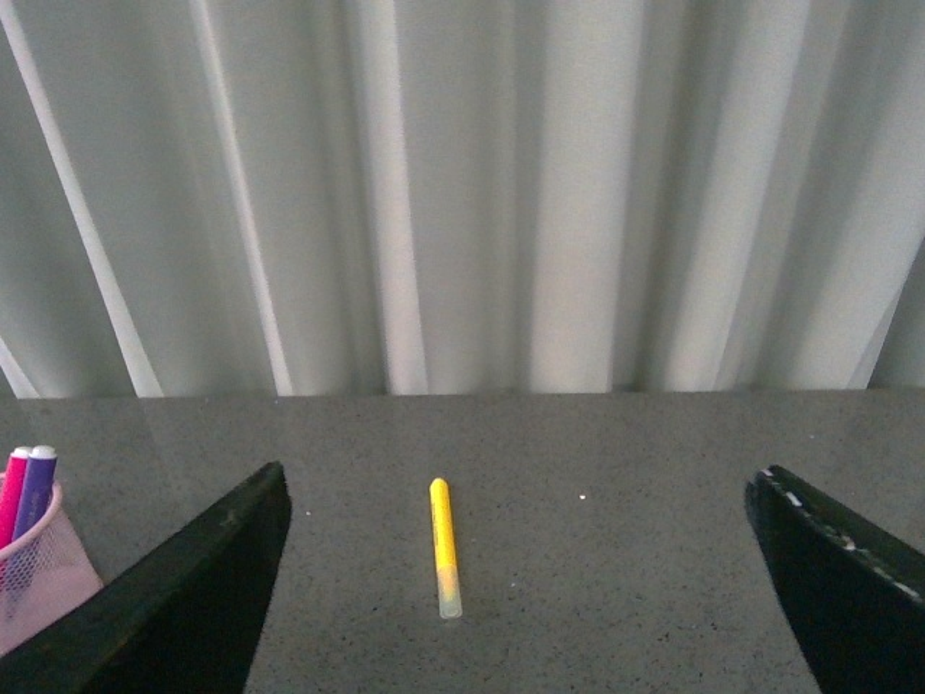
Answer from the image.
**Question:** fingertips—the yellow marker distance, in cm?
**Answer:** Approximately 36.7 cm.

